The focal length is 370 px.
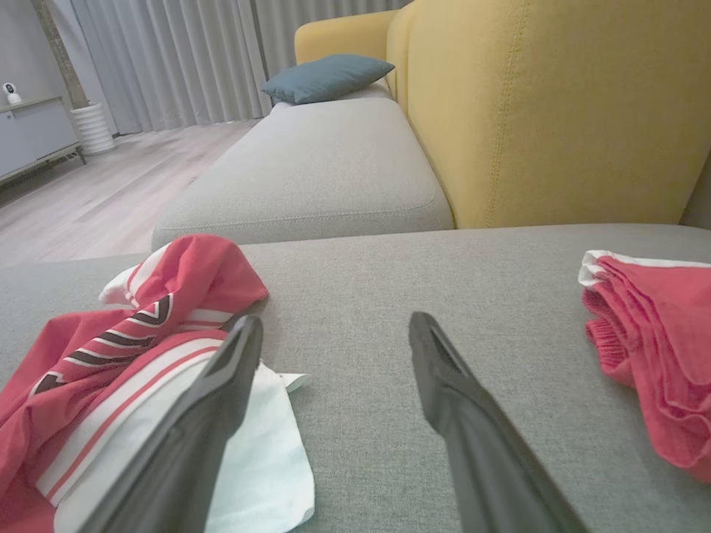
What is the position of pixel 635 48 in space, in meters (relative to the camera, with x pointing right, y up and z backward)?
(0.320, 0.249, -0.441)

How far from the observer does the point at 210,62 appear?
340.2 centimetres

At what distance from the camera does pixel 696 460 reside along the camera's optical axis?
163mm

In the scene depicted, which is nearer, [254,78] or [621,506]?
[621,506]

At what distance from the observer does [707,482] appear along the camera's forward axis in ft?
0.545

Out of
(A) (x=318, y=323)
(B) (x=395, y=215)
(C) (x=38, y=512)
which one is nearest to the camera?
(C) (x=38, y=512)

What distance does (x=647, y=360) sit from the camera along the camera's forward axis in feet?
0.656

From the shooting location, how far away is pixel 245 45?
3.334m

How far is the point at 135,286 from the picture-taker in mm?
237

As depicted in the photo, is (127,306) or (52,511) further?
(127,306)

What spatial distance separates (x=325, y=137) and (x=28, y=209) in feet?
6.599

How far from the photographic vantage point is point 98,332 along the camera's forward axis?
0.227 metres

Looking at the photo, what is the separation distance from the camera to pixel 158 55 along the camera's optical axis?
337.2cm

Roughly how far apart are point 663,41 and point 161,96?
160.89 inches

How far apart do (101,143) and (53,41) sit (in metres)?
0.776

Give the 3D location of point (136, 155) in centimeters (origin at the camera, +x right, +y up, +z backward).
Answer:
(-171.1, 87.4, -279.0)

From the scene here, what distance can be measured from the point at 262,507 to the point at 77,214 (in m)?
2.140

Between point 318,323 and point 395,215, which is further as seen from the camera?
point 395,215

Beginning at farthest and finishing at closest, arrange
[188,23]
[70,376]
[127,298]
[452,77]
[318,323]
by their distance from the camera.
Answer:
[188,23], [452,77], [318,323], [127,298], [70,376]

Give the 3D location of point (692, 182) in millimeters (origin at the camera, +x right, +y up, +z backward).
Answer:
(470, 117, -532)

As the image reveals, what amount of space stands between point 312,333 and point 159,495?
0.238m

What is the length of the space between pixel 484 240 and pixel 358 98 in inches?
54.08

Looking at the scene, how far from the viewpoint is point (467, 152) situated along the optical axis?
0.597 m
